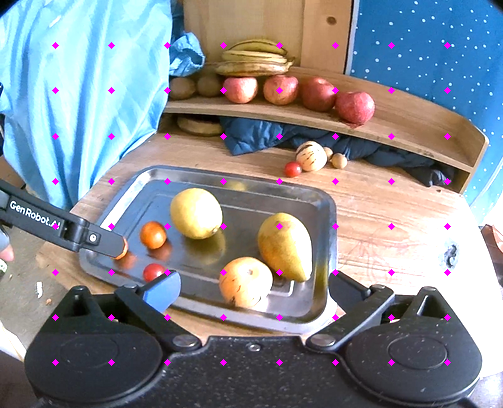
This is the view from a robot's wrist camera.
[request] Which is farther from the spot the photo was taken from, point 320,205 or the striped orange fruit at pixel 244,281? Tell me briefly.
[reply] I'd go with point 320,205.
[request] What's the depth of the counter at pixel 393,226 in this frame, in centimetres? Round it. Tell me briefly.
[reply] Approximately 29 centimeters.
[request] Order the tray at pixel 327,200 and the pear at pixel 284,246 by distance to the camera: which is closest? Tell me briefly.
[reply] That would be the pear.
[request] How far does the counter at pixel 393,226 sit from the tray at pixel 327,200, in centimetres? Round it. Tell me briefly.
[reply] About 11 centimeters, straight-line.
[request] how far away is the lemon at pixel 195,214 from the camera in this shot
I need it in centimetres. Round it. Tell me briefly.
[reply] 24 centimeters.
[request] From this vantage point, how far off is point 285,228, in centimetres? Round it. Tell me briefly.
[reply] 23 centimeters.
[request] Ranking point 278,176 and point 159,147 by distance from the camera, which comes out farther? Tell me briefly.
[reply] Point 159,147 is further away.
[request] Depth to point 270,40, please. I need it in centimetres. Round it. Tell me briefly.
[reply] 38 centimeters, roughly.
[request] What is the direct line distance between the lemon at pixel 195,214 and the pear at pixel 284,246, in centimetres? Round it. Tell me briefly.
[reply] ~10 centimeters
